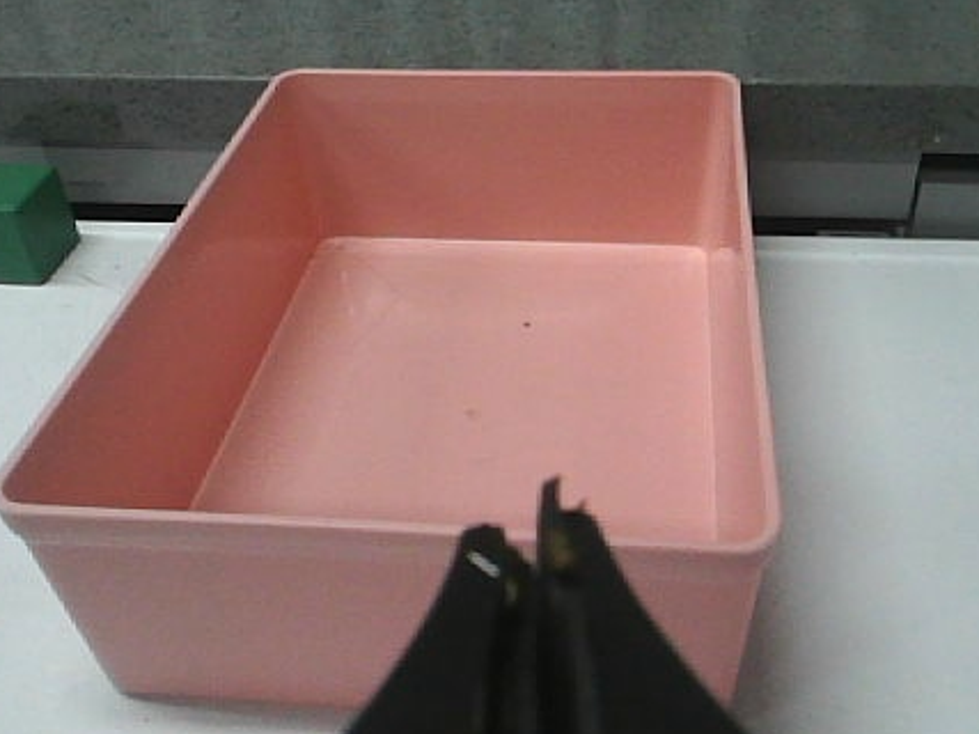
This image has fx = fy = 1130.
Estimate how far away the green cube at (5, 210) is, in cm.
63.6
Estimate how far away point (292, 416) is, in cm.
52.8
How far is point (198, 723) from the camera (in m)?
0.406
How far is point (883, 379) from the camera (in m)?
0.536
